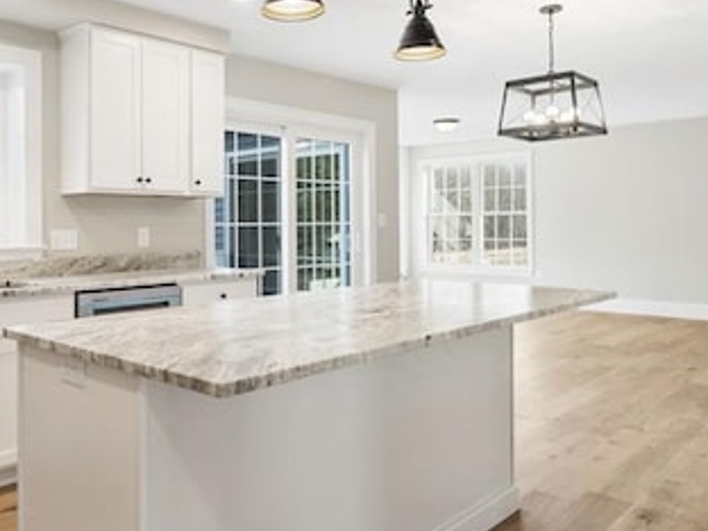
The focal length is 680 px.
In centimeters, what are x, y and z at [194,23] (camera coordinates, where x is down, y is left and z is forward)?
(-146, 98, 397)

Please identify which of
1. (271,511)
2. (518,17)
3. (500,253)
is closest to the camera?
(271,511)

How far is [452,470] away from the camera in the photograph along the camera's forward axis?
257 centimetres

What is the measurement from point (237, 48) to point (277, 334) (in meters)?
3.30

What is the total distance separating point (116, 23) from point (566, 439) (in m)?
3.34

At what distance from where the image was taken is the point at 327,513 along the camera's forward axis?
2020mm

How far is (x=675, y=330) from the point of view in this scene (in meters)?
7.63

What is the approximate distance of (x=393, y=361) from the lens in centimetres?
224

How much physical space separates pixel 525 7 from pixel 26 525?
11.8ft

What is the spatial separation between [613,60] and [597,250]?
13.2 feet

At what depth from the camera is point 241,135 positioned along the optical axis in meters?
4.95

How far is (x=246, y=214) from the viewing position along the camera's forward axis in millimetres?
5016

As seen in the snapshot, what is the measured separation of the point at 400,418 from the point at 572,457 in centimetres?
173

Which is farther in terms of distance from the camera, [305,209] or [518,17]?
[305,209]

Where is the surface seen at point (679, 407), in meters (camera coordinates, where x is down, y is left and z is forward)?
(0.88, -2.01, 4.67)

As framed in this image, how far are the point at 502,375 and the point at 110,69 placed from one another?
2519 mm

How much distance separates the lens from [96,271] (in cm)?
379

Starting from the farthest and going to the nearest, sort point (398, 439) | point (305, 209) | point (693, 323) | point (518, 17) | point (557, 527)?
point (693, 323)
point (305, 209)
point (518, 17)
point (557, 527)
point (398, 439)

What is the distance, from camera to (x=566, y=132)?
12.6 ft

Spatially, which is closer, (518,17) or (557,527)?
(557,527)

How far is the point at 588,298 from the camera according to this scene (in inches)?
106

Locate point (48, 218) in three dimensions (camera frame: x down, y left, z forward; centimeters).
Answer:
(-26, 169, 358)

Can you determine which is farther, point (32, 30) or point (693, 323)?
point (693, 323)
